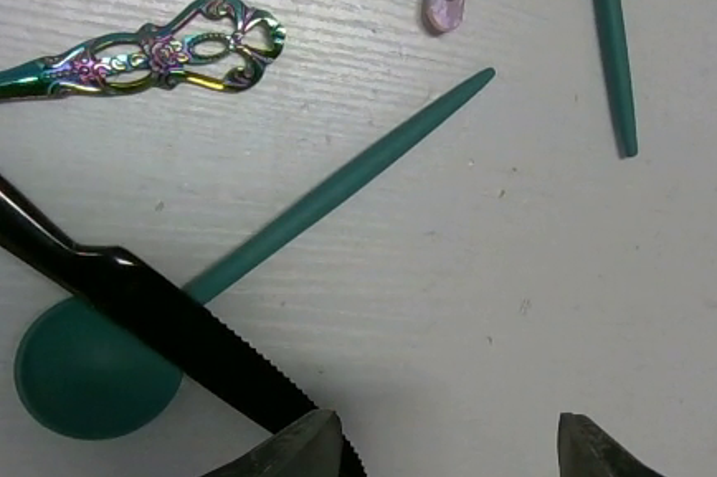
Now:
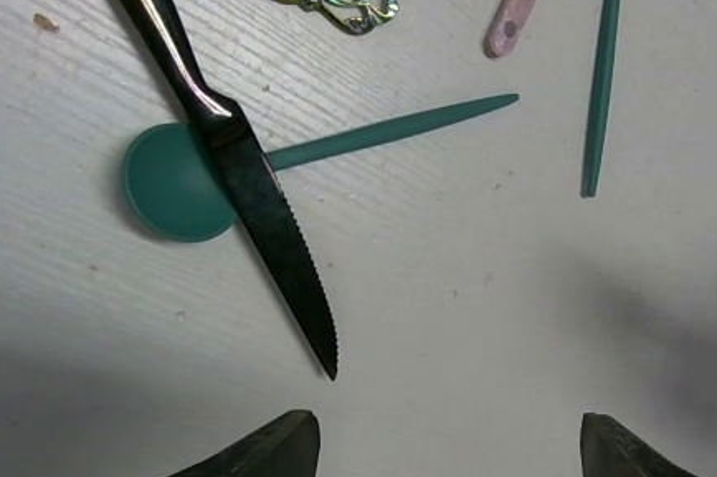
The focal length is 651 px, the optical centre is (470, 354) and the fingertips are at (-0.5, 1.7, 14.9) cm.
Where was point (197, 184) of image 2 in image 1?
[115, 355]
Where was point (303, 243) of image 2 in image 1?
[268, 364]
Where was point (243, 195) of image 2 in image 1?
[170, 344]
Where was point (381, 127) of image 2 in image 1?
[324, 190]
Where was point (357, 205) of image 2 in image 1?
[329, 291]
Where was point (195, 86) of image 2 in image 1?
[67, 247]
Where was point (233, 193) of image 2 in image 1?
[160, 347]
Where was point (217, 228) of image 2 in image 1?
[164, 395]
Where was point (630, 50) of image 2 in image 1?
out of view
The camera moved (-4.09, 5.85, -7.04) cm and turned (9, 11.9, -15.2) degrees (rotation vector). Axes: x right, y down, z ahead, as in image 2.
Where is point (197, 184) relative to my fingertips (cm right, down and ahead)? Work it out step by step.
Same point in image 1: (115, 355)
Lens distortion: small
Corrected for the turn = (115, 355) rotated by (-9, -11.9, 15.2) degrees = (-85, 337)
Parallax in x = -85 - 197 = -282 px
Pixels from centre = -85 - 470 = -555 px
Depth = (focal length × move right - pixels from centre × move ahead) / parallax = (651 × (-4.09) - (-555) × (-7.04)) / (-282) = (-2662.59 - 3907.2) / (-282) = -6569.79 / (-282) = 23.3 cm
Right of the camera = (x - centre x) × depth / focal length = (197 - 470) × 23.3 / 651 = -9.8 cm
Down from the camera = (y - centre y) × depth / focal length = (184 - 354) × 23.3 / 651 = -6.1 cm
Offset = (right, down, depth) - fingertips = (-9.8, -6.1, 23.3) - (-0.5, 1.7, 14.9) = (-9.3, -7.8, 8.4) cm
Between the fingers? no
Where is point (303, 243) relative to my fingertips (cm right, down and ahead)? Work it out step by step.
Same point in image 1: (268, 364)
Lens distortion: small
Corrected for the turn = (268, 364) rotated by (-9, -11.9, 15.2) degrees = (97, 394)
Parallax in x = 97 - 303 = -206 px
Pixels from centre = 97 - 470 = -373 px
Depth = (focal length × move right - pixels from centre × move ahead) / parallax = (651 × (-4.09) - (-373) × (-7.04)) / (-206) = (-2662.59 - 2625.92) / (-206) = -5288.51 / (-206) = 25.7 cm
Right of the camera = (x - centre x) × depth / focal length = (303 - 470) × 25.7 / 651 = -6.6 cm
Down from the camera = (y - centre y) × depth / focal length = (243 - 354) × 25.7 / 651 = -4.4 cm
Offset = (right, down, depth) - fingertips = (-6.6, -4.4, 25.7) - (-0.5, 1.7, 14.9) = (-6.1, -6.1, 10.8) cm
Between the fingers? no
